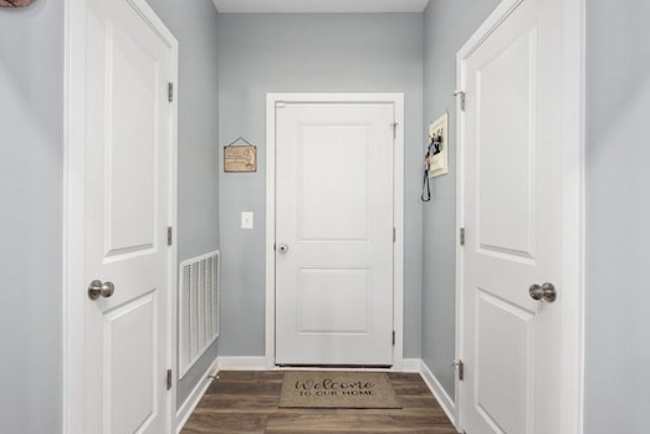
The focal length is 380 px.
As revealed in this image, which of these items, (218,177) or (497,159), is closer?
(497,159)

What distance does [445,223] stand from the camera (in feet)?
7.62

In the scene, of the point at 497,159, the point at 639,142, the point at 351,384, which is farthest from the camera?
the point at 351,384

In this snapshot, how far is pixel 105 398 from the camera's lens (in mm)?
1301

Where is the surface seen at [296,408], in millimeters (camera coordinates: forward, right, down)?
(2215, -170, 1124)

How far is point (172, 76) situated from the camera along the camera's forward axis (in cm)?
189

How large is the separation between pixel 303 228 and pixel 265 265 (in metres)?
0.40

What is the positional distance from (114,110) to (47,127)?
0.39 m

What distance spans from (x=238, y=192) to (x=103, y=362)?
1.66 m

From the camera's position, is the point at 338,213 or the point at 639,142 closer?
the point at 639,142

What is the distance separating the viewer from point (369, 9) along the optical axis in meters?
2.76

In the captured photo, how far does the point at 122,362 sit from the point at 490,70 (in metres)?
1.98

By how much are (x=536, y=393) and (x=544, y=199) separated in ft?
2.28

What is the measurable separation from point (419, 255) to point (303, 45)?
1.76m

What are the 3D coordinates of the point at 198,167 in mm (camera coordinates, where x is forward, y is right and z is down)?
(2321, -784, -306)

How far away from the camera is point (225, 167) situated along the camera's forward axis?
9.12ft

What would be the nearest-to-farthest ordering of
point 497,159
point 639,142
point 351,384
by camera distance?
point 639,142 < point 497,159 < point 351,384

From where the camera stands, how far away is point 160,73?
1.77m

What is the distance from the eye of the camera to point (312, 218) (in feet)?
9.18

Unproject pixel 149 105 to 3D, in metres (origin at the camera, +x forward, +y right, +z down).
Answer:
(1.65, -0.77, -0.49)

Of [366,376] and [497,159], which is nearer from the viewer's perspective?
[497,159]

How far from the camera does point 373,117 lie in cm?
279

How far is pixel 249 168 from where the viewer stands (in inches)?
109
